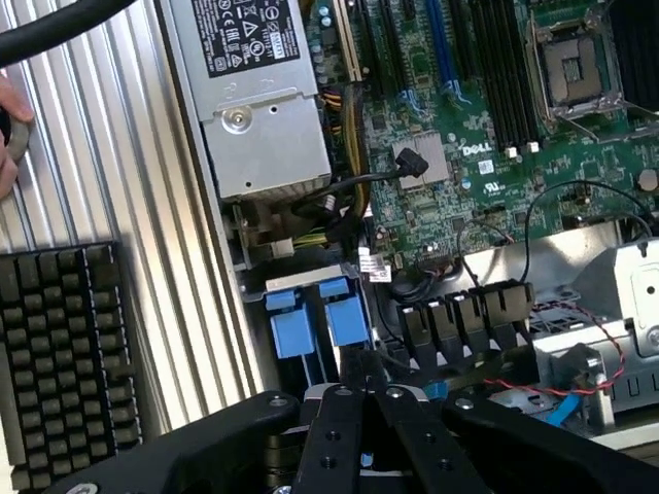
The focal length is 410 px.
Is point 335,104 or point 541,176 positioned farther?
point 541,176

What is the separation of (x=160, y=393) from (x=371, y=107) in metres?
0.348

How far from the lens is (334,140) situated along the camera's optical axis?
336 mm

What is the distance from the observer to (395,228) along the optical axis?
0.378m

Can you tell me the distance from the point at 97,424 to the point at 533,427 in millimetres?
394

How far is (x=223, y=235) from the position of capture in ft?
0.723

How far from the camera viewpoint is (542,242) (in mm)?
391

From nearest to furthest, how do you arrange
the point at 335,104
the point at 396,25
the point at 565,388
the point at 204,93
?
the point at 204,93, the point at 565,388, the point at 335,104, the point at 396,25

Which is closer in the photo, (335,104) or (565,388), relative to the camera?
(565,388)

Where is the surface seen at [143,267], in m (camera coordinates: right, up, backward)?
(-0.183, -0.015, -0.399)

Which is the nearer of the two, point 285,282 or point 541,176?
point 285,282

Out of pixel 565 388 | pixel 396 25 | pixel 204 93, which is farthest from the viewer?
pixel 396 25

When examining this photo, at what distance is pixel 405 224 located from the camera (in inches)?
14.90

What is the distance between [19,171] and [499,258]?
0.473 meters

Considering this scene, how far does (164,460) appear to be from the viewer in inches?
3.13

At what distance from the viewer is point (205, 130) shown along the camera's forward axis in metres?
0.221

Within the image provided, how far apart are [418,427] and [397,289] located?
29.3 cm

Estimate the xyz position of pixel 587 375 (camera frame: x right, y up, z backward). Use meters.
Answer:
(0.161, -0.077, -0.250)

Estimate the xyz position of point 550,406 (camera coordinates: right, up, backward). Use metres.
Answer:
(0.160, -0.112, -0.291)

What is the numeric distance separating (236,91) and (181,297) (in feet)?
0.800

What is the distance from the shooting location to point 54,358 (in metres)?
0.366

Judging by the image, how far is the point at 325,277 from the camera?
0.781 feet

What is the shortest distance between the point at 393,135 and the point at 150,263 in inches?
10.43
